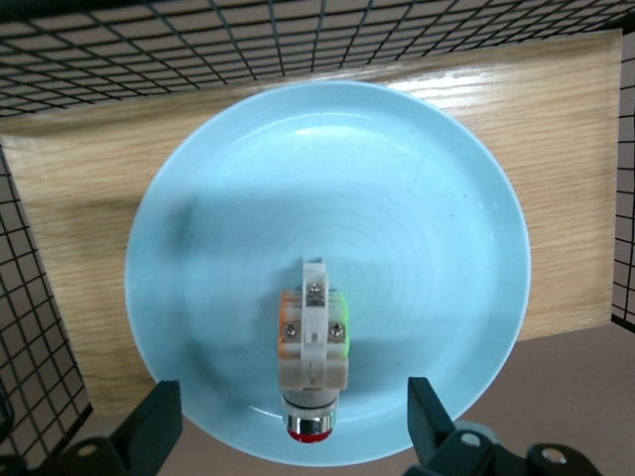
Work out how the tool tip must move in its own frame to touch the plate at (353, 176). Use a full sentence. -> The TCP reaches the plate at (353, 176) after a tool-frame translation of 2.6cm to the right, 9.2cm up and 2.4cm forward.
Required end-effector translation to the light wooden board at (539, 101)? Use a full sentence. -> Relative to the jaws and in their own frame, the light wooden board at (539, 101) is 11.5cm to the right, 12.7cm up and 2.9cm forward.
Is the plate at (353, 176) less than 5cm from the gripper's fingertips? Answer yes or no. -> No
